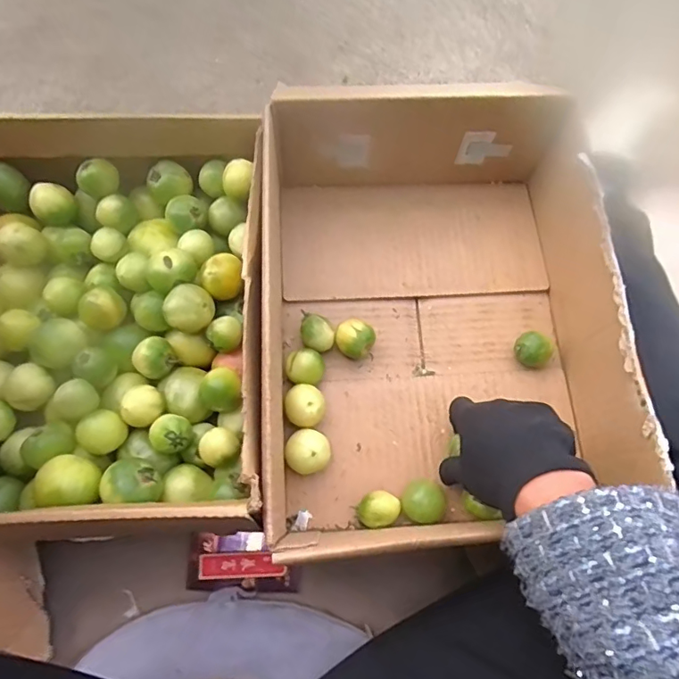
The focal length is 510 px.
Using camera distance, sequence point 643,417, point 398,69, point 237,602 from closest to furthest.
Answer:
point 643,417 < point 237,602 < point 398,69

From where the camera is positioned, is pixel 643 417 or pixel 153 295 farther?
pixel 153 295

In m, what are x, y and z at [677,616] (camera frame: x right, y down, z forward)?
(0.163, 0.134, 0.242)

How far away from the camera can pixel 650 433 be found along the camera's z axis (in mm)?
351

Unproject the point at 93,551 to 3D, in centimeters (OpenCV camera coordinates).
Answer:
(-21.8, 18.9, 45.4)

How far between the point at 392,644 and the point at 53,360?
352 mm

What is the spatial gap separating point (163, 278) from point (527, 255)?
0.347 meters

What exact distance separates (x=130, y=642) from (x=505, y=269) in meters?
0.473

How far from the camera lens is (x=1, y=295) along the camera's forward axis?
440 millimetres

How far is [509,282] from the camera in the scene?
0.499m

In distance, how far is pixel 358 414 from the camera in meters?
0.459

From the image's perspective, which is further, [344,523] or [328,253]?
[328,253]

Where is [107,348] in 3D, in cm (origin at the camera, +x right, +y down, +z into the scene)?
(-19.1, 0.7, 42.1)

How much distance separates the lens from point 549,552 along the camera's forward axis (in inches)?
10.87

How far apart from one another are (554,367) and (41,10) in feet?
2.745

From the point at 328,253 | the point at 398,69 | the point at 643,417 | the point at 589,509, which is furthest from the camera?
the point at 398,69

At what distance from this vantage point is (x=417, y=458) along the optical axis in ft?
1.473

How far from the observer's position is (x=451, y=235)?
0.515 m

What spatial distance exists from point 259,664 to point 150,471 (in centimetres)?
18.2

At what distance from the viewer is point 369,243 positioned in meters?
0.509

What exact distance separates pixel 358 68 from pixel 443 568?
63.2cm

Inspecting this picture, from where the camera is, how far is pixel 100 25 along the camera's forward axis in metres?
0.714

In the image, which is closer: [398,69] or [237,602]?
[237,602]
